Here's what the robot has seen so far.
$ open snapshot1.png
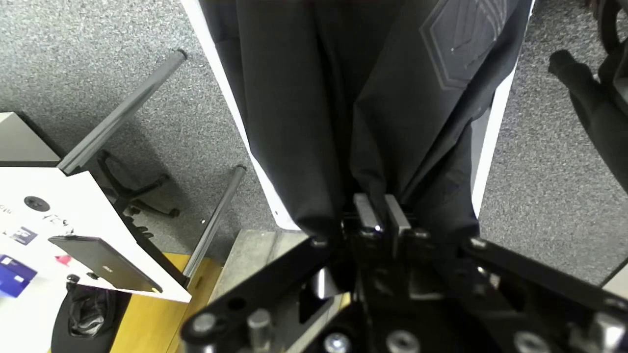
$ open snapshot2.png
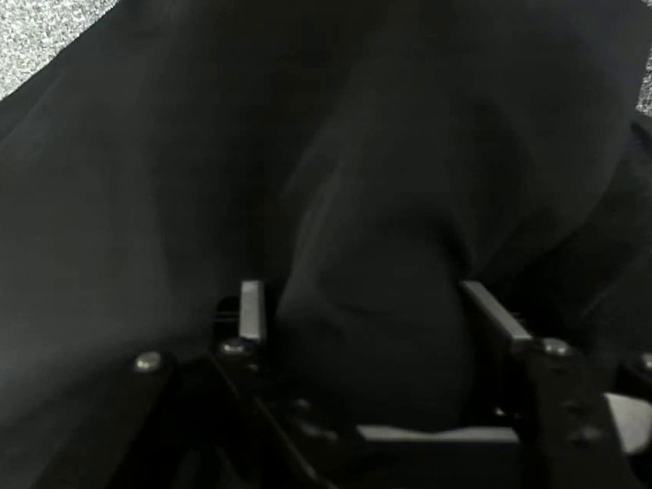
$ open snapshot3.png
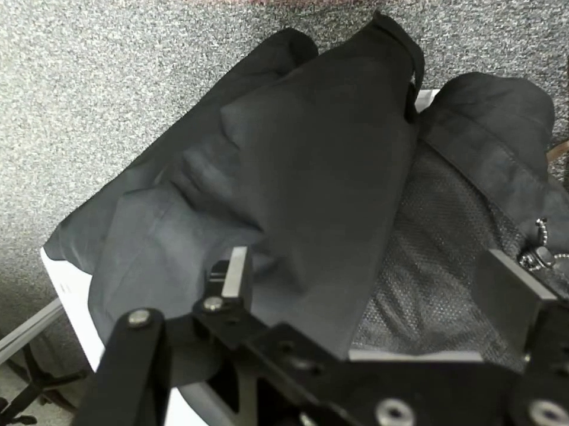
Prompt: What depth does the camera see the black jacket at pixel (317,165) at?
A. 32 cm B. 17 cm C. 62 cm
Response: A

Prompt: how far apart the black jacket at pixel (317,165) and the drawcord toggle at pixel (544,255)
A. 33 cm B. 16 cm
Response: B

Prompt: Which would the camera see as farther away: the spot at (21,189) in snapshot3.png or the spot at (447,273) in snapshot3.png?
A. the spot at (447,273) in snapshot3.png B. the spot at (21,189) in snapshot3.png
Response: B

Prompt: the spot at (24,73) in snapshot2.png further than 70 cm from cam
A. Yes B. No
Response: A

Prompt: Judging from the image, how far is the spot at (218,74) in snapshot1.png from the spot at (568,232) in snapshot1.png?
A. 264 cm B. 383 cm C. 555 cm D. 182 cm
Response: D

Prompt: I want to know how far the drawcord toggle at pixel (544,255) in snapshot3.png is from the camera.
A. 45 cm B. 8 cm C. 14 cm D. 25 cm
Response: D

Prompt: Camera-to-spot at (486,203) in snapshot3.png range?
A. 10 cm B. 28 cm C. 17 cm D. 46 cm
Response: B

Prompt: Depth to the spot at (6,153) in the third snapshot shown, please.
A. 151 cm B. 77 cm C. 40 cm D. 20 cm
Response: A

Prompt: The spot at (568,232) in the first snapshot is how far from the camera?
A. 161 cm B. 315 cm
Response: A

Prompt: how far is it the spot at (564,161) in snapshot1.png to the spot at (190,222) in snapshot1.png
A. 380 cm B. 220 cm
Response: B

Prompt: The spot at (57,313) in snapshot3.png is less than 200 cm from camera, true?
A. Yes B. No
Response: A

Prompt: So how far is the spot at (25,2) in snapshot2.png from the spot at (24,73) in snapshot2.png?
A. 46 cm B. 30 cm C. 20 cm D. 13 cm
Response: D

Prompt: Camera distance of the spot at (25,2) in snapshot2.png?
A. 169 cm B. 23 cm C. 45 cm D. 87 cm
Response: D

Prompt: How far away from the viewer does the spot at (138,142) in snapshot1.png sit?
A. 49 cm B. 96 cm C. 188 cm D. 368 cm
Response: C

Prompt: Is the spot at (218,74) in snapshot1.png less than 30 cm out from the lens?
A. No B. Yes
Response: A

